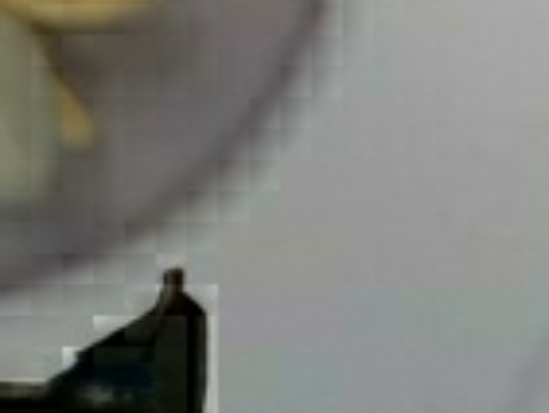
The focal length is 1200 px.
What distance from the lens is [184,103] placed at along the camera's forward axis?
0.329 m

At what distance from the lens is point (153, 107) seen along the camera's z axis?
32.9 cm

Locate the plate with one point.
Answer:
[266, 111]

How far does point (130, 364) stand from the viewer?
0.436ft

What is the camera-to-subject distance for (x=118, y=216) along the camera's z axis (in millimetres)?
331

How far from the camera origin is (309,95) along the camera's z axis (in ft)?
1.098

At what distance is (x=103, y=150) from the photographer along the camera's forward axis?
328 millimetres
